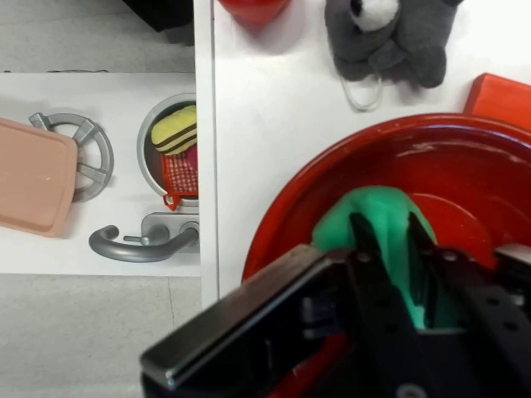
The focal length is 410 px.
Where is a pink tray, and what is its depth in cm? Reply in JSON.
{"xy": [19, 158], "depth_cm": 57.6}
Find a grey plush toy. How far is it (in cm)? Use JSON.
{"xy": [385, 32], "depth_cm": 17.6}
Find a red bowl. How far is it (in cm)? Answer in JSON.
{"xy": [501, 189], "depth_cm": 18.2}
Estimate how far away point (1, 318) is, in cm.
110.9
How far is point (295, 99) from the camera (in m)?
0.21
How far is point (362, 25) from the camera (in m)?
0.17
